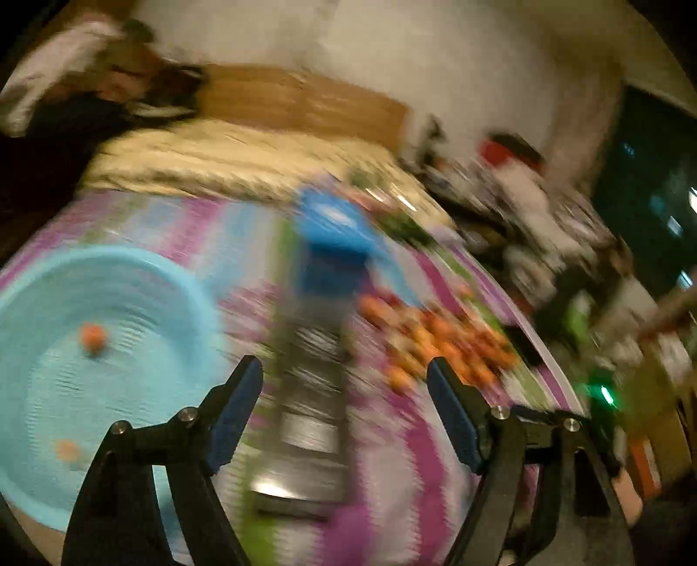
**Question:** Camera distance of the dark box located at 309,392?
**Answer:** 21.5cm

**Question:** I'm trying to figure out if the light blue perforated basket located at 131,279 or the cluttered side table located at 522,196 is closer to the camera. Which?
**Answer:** the light blue perforated basket

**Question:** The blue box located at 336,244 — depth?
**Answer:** 25.3cm

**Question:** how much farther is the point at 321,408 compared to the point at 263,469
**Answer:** 5.6cm

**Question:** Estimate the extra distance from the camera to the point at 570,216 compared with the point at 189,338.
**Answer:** 82.3cm

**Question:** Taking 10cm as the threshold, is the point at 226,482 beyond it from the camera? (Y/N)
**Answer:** Y

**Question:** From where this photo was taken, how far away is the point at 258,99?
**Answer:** 133.1cm

